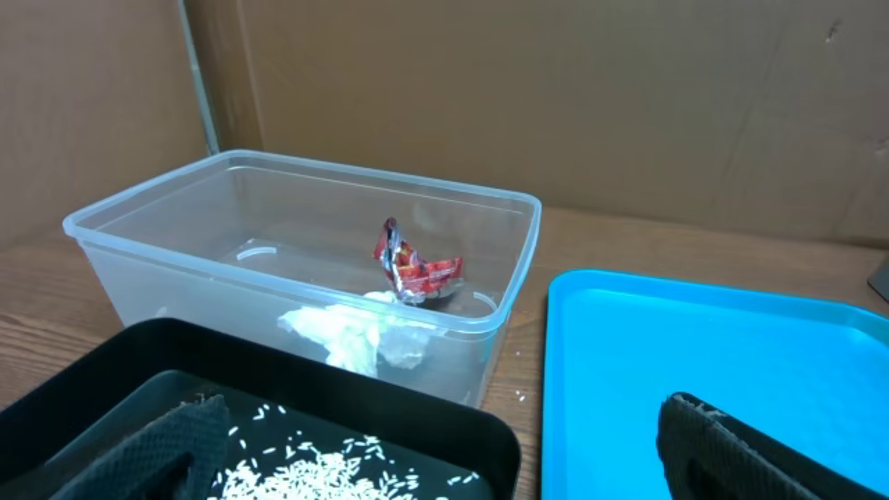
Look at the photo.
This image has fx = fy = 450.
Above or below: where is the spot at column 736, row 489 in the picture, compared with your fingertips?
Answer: Below
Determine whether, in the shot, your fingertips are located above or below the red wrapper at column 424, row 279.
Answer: Below
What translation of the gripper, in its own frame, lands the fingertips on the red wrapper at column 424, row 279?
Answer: Left by 1.6 centimeters, down by 10.0 centimeters, forward by 23.0 centimeters
